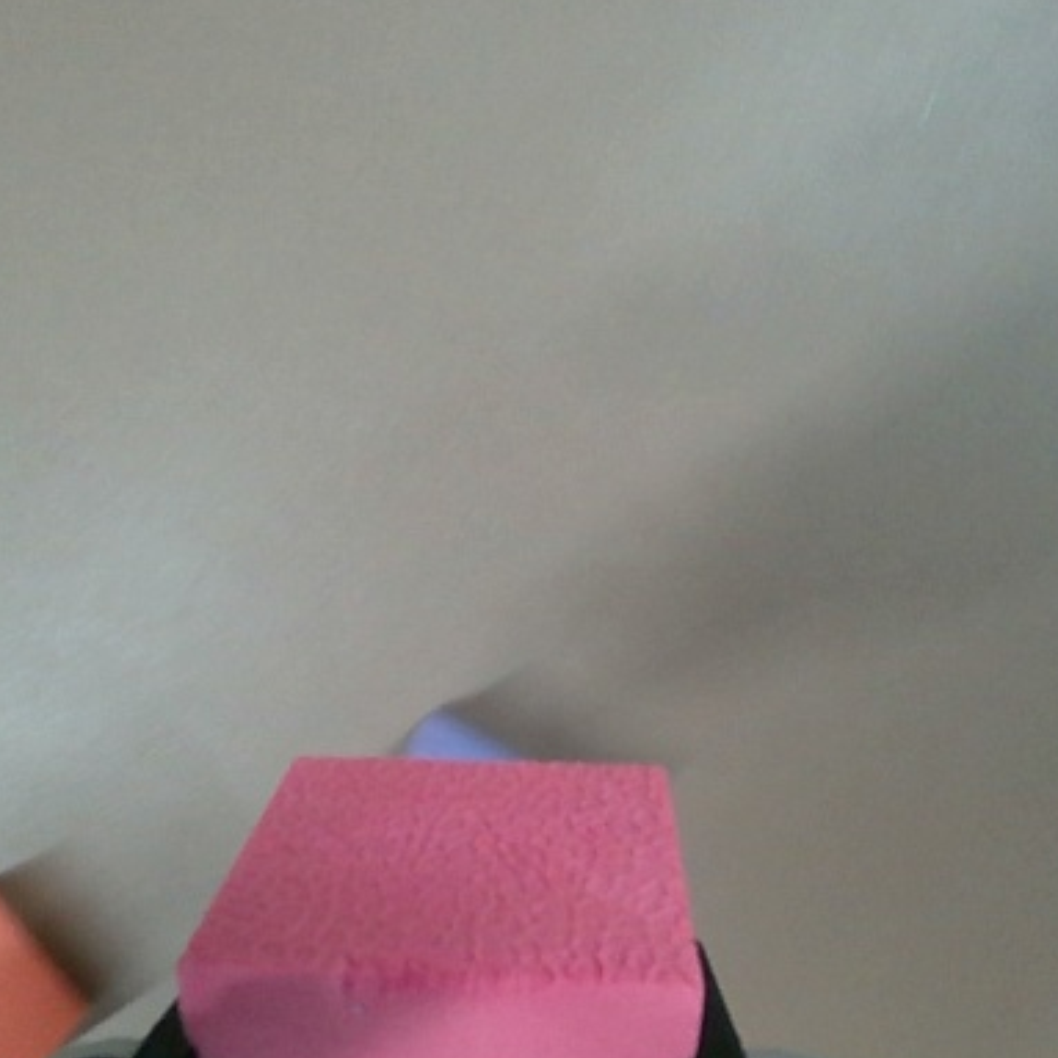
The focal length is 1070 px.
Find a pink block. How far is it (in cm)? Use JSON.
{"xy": [443, 984], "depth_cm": 12.4}
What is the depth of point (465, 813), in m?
0.162
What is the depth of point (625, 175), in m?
0.338
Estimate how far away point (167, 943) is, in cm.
37.2
